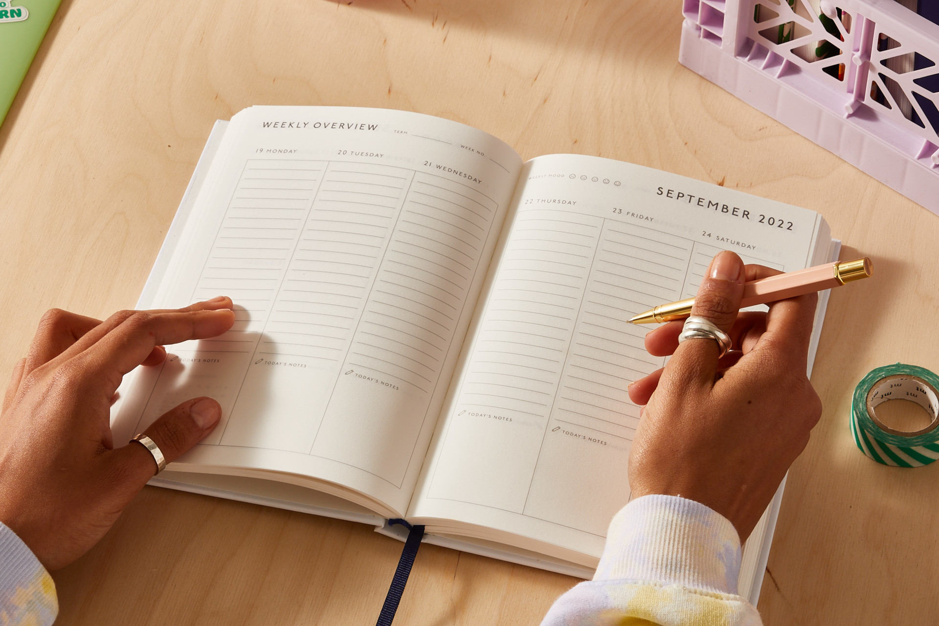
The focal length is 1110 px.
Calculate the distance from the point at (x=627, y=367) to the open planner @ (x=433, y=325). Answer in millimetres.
Around 101 mm.
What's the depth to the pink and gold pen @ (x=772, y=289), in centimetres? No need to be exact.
Depth: 51 cm.
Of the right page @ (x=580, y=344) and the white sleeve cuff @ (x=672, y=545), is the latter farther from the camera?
nope
